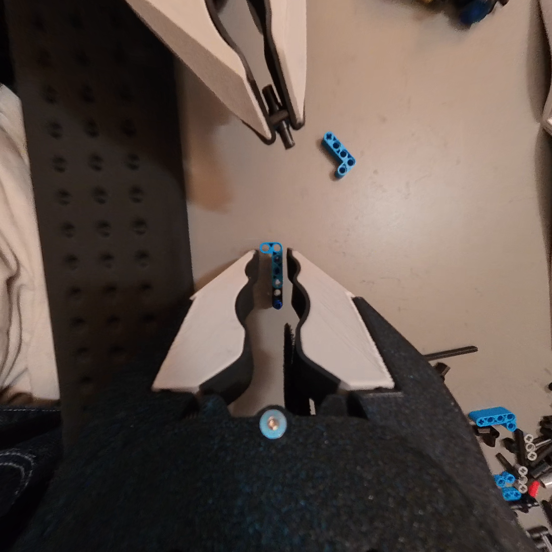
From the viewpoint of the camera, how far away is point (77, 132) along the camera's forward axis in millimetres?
151

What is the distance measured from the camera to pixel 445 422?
0.06 meters

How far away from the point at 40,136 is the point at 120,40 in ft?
0.26

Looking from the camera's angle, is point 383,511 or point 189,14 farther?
point 189,14

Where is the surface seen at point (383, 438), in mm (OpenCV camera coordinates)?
(23, 34, 49)

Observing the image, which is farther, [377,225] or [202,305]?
[377,225]

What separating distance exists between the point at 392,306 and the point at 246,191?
0.483 feet

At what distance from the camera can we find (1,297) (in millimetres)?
187

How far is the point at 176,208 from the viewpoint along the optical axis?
0.538ft

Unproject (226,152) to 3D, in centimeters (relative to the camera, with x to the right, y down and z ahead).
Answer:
(-3.7, -9.3, 17.4)

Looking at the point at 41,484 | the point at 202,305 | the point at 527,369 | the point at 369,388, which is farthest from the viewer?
the point at 527,369

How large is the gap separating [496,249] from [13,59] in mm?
363

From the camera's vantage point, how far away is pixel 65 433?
0.547ft

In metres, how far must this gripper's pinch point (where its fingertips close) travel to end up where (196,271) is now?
0.07

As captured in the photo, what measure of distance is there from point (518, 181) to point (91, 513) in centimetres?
28.5

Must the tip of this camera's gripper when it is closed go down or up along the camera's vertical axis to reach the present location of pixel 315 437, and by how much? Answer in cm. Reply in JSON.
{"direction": "down", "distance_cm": 4.9}

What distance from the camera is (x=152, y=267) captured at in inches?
6.30

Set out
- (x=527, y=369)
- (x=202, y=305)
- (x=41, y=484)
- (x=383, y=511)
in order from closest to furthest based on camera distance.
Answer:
(x=383, y=511), (x=202, y=305), (x=41, y=484), (x=527, y=369)

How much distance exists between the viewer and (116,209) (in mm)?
156

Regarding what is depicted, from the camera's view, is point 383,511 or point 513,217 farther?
point 513,217

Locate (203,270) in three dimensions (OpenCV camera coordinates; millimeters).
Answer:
(-56, -4, 181)

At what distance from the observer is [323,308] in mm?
90

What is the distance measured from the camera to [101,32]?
146 mm

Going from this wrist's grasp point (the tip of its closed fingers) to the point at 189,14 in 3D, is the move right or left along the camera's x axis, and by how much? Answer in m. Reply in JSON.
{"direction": "left", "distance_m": 0.028}

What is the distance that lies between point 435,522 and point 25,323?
31.0cm

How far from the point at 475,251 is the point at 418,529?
0.683ft

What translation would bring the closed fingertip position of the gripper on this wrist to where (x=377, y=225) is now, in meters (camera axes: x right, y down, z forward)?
(0.081, -0.024, 0.029)
